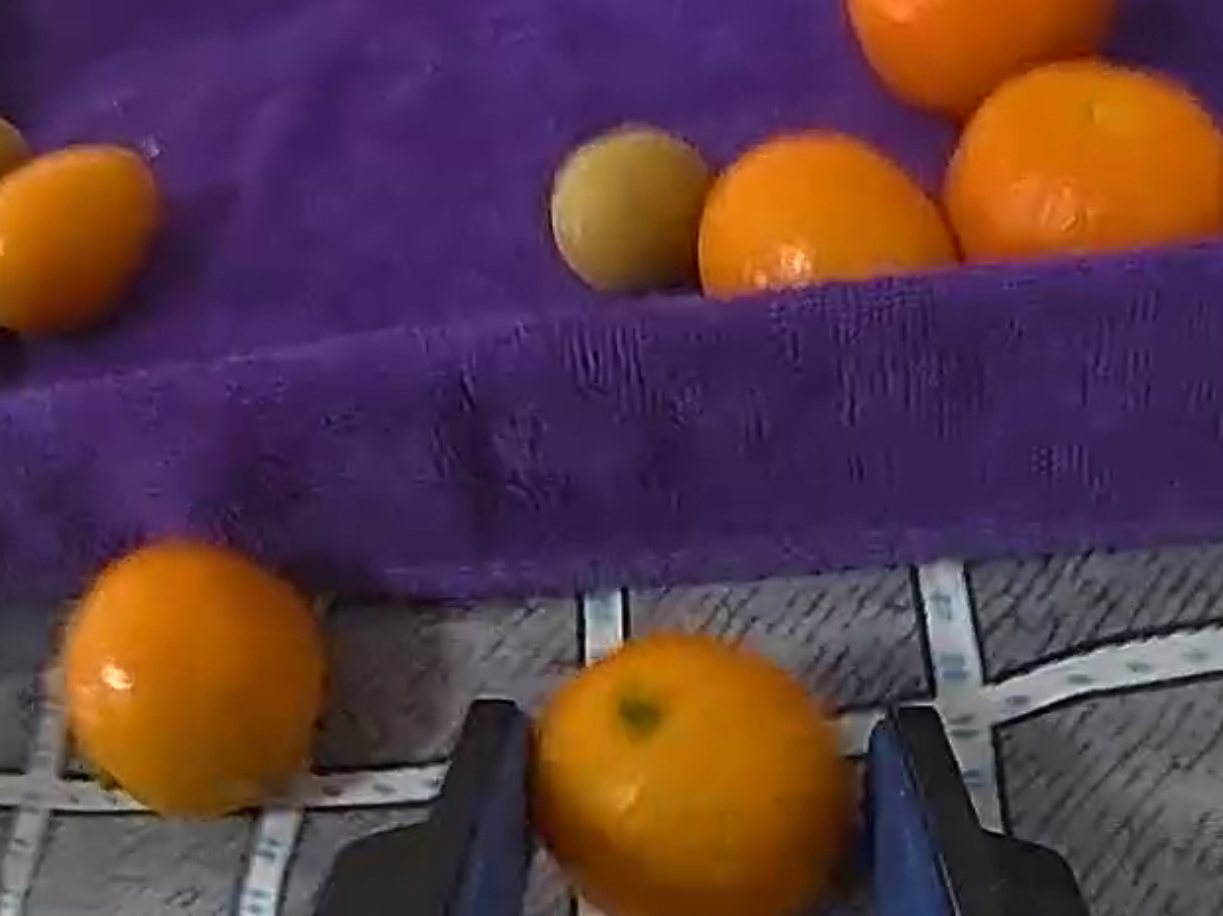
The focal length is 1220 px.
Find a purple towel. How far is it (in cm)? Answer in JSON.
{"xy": [482, 38], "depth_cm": 24.0}
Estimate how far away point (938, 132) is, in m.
0.19
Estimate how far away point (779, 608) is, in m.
0.14
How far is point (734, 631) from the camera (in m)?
0.14
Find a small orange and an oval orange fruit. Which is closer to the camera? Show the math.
Small orange: pixel (691, 789), depth ≈ 10.0 cm
Oval orange fruit: pixel (61, 234), depth ≈ 19.1 cm
Depths: 10.0 < 19.1
Answer: small orange
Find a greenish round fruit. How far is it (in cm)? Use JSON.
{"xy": [632, 209], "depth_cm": 16.7}
